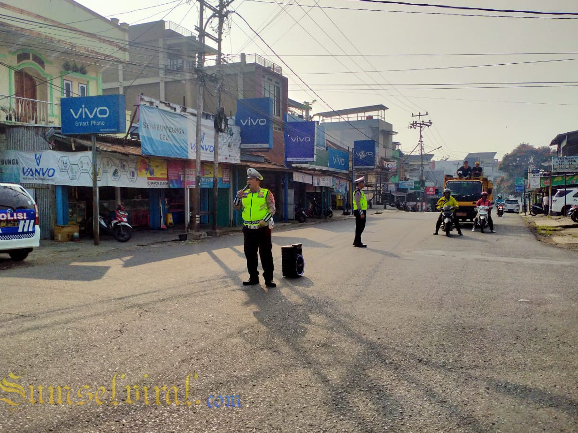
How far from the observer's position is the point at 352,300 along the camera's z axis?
6.35 metres

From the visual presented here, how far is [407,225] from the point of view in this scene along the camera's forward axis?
21.5 meters

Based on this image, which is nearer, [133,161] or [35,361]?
[35,361]

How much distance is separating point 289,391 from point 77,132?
12164 mm

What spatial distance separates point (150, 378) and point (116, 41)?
72.4 feet

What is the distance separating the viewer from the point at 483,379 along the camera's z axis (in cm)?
367

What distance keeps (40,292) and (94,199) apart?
715cm

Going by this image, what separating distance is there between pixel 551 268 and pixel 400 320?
5.48 meters

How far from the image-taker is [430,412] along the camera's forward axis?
123 inches

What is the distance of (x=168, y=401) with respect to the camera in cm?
322

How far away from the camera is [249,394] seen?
11.0 feet

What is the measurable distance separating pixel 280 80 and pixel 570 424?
3971cm

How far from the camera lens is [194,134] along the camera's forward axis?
18.2m

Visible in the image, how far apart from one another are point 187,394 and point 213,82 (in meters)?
16.1

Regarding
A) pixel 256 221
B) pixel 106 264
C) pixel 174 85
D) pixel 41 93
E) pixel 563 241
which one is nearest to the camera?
pixel 256 221

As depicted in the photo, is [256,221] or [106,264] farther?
[106,264]

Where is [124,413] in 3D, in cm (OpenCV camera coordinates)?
(-112, 134, 306)

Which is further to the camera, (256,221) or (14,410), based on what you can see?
(256,221)

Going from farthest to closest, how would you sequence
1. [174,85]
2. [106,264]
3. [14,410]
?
[174,85], [106,264], [14,410]

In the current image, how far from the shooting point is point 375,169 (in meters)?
44.4

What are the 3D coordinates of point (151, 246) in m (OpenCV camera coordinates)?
(-4.19, 0.92, 13.72)

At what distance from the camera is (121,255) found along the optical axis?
452 inches

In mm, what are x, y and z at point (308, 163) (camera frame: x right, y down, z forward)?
(1158, -3224, 27143)
